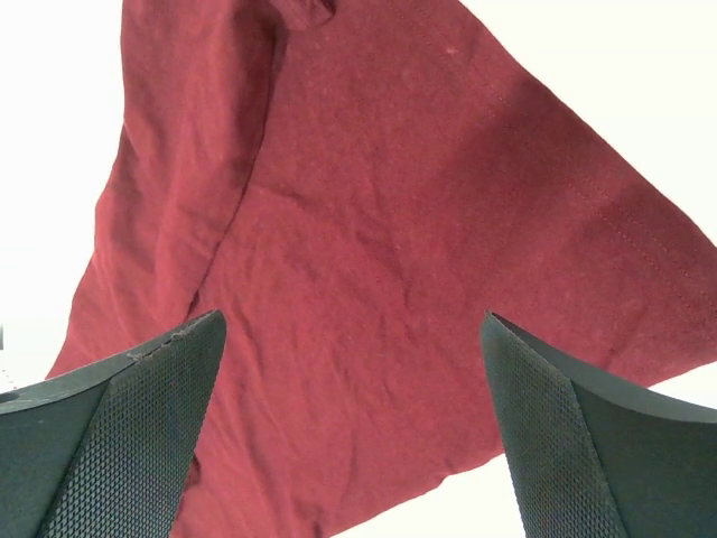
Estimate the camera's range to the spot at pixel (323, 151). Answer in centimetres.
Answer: 24.0 centimetres
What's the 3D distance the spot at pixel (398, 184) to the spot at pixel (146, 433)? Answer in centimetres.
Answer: 15.9 centimetres
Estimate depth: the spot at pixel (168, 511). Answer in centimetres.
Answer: 10.9 centimetres
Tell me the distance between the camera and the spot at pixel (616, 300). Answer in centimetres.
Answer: 18.1 centimetres
